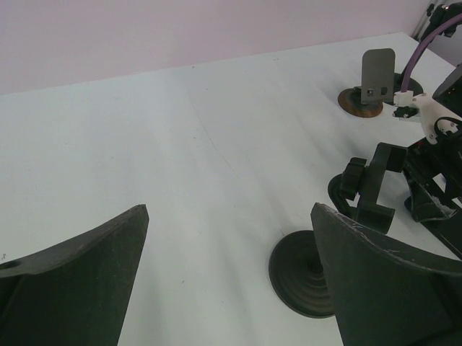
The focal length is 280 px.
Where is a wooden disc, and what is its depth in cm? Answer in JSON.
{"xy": [350, 104], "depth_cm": 58.3}
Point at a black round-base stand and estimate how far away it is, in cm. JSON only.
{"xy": [297, 279], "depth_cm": 35.8}
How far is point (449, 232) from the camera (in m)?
0.405
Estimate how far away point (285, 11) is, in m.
0.644
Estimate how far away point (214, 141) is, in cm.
51.3
